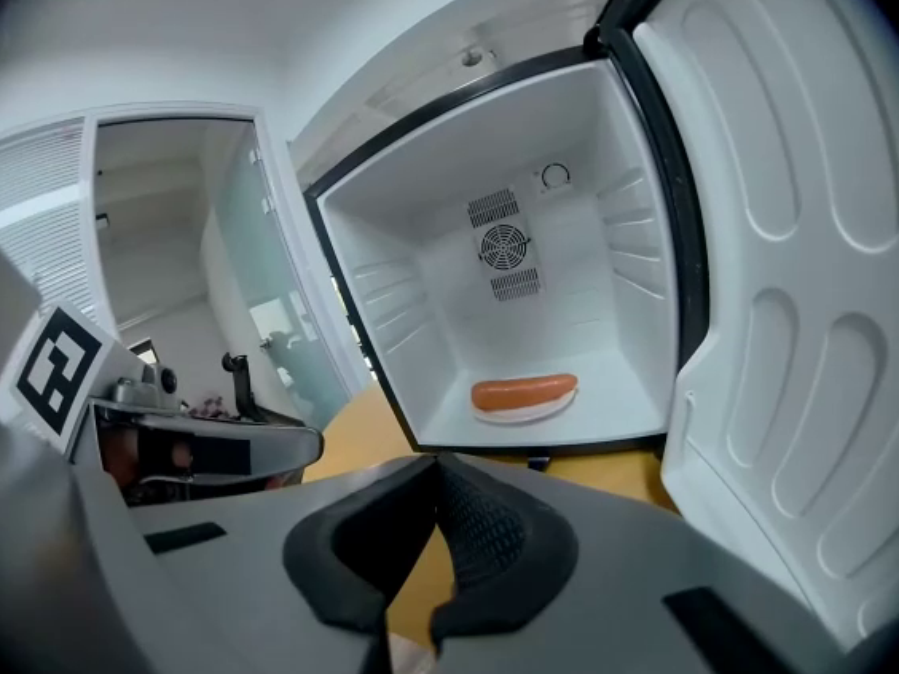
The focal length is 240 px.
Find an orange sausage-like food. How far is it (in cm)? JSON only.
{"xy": [501, 394], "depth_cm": 37.8}
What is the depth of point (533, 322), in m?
0.454
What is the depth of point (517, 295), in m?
0.446
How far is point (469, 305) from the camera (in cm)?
49.0
